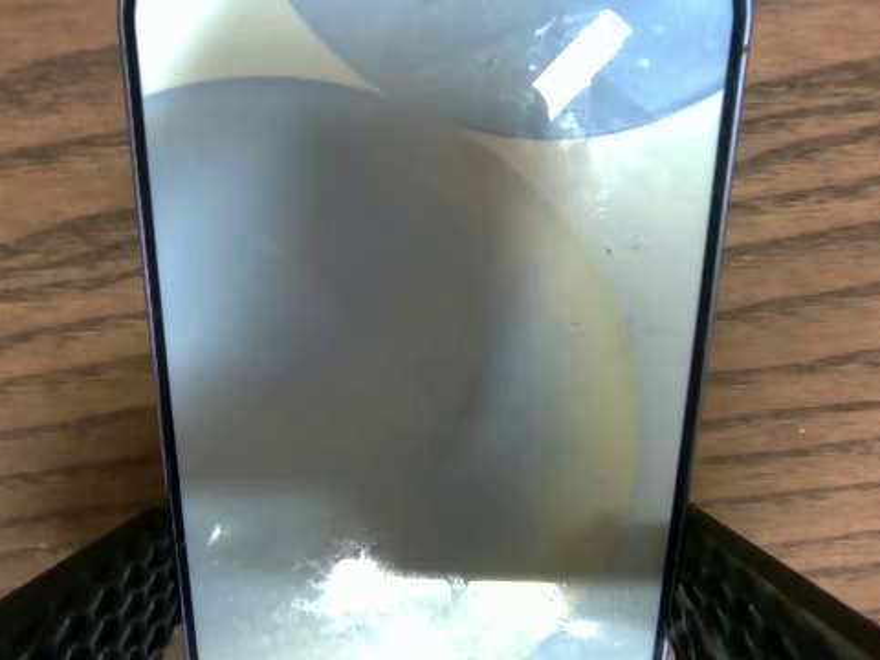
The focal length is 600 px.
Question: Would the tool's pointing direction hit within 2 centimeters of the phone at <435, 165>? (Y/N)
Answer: N

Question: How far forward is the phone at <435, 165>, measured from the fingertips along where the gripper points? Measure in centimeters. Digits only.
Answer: 1.0

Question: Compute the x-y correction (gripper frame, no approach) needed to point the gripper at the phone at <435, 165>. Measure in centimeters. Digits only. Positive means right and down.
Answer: [0.4, -5.7]

